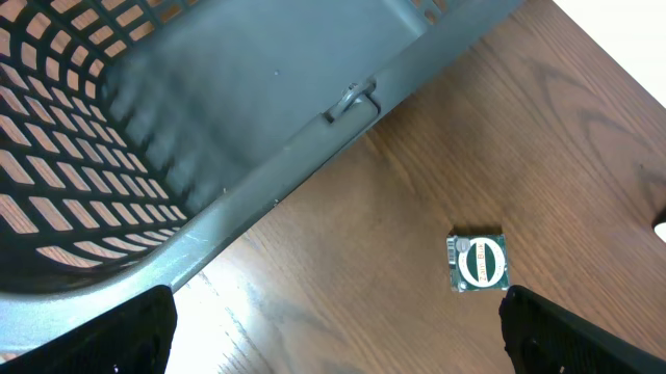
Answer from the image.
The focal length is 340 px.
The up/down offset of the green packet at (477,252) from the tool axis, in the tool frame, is 16.4 centimeters down.
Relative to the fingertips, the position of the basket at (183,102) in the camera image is higher.
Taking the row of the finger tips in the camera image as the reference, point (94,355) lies below it.
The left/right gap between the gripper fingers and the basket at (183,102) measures 17.9 centimeters to the left.
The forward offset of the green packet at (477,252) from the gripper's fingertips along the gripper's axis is 24.3 centimeters.
